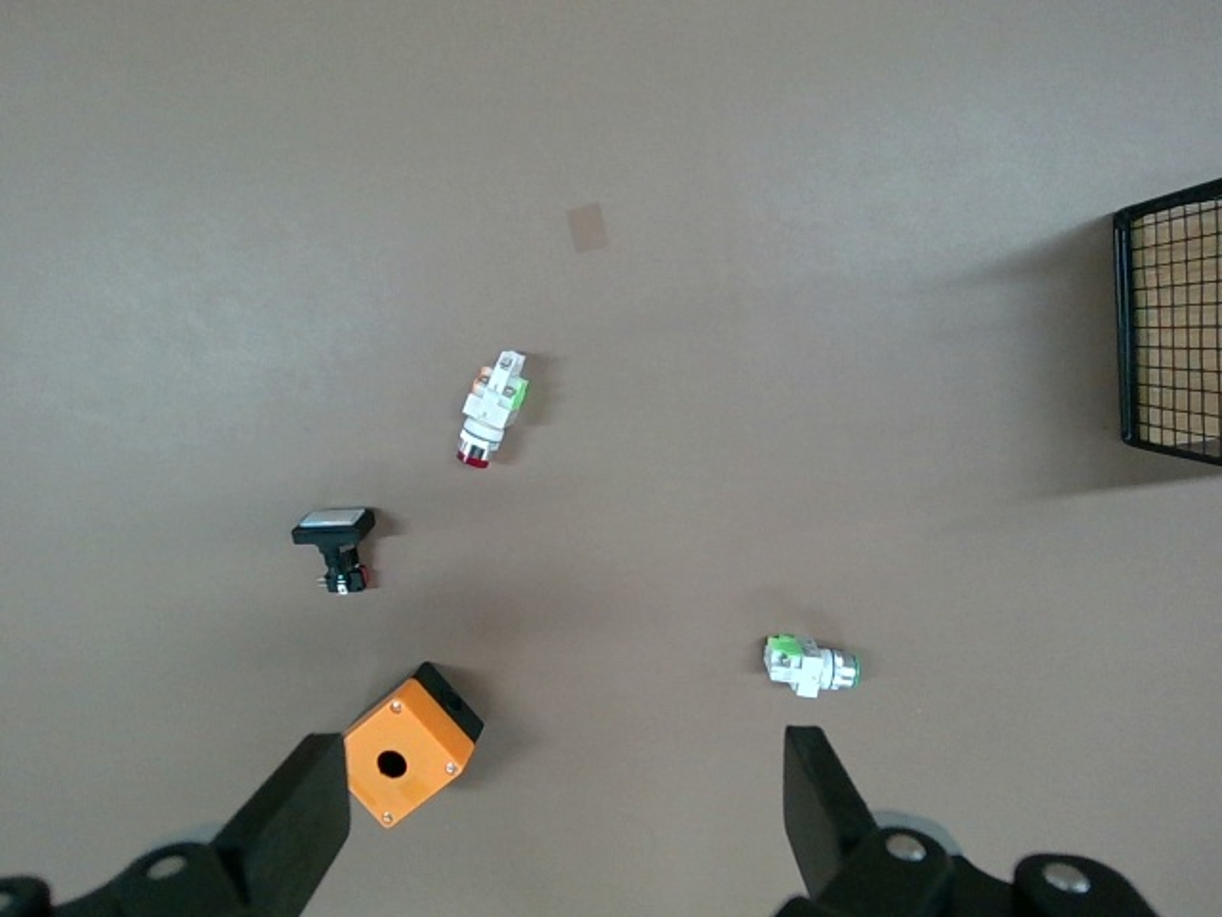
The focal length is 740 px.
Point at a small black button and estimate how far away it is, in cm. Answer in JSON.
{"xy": [337, 539], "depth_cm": 52.3}
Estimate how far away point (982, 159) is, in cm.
48.0
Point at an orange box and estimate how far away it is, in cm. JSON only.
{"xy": [407, 744], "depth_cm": 51.5}
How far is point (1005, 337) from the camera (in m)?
0.498
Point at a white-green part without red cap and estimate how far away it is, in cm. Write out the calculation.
Location: (810, 665)
Edge pixels: (765, 653), (855, 685)
Apparent size = √((855 − 765)² + (685 − 653)²) = 96 px
Physical size ≈ 6.7 cm
Depth = focal length × physical size ÷ apparent size = 740 × 6.7 ÷ 96 = 51.6 cm
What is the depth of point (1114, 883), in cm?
9.4
